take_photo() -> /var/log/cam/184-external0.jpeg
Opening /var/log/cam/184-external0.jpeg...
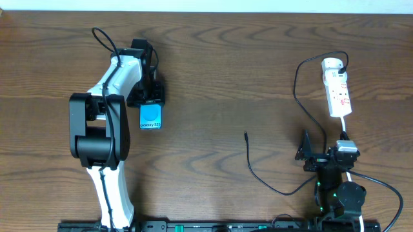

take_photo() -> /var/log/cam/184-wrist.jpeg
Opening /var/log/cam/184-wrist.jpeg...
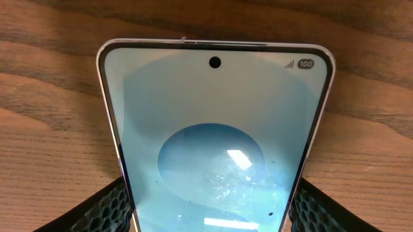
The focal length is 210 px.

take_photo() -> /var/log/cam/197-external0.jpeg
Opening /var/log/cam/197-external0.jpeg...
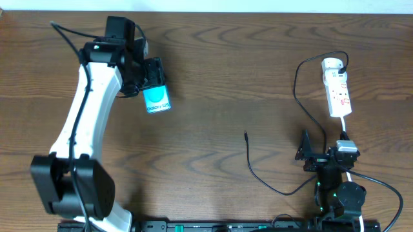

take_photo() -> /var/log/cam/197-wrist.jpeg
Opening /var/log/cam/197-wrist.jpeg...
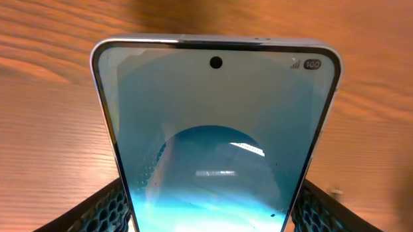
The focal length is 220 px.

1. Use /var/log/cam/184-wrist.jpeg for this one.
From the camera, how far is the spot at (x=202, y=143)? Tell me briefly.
Approximately 7.3 cm.
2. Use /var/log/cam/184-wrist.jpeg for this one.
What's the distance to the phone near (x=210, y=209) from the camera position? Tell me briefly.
It's 8.9 cm away.
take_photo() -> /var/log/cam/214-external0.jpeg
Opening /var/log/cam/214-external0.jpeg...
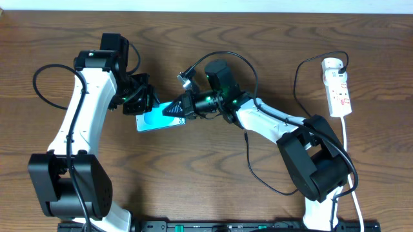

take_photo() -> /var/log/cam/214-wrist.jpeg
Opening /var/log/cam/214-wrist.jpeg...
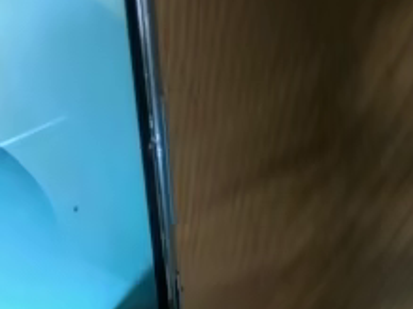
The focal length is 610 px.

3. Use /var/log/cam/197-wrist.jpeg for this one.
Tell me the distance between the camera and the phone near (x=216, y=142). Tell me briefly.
Approximately 7.3 cm.
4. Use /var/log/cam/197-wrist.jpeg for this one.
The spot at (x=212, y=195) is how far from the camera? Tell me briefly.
8.6 cm from the camera.
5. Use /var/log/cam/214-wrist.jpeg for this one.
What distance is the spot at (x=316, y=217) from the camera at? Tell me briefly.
32.3 cm.
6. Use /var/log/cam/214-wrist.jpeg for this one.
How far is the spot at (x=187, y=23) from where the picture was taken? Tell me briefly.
Roughly 21.9 cm from the viewpoint.
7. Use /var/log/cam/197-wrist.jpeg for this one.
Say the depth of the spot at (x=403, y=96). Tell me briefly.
34.1 cm.
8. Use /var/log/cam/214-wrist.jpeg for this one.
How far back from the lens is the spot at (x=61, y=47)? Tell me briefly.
The depth is 7.0 cm.
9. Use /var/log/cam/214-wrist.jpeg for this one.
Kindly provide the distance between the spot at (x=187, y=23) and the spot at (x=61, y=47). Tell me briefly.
About 15.3 cm apart.
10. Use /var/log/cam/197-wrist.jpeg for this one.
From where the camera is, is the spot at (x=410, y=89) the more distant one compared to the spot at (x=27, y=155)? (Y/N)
Y.
